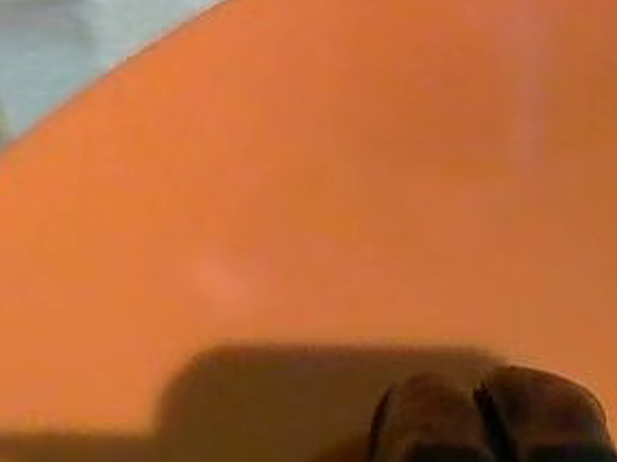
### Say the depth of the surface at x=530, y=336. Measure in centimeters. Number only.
11.0

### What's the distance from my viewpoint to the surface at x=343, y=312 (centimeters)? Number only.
11.3

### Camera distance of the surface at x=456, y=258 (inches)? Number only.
4.6

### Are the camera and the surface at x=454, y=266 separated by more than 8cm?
Yes.

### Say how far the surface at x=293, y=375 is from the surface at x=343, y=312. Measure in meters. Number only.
0.011

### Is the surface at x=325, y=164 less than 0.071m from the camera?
No.

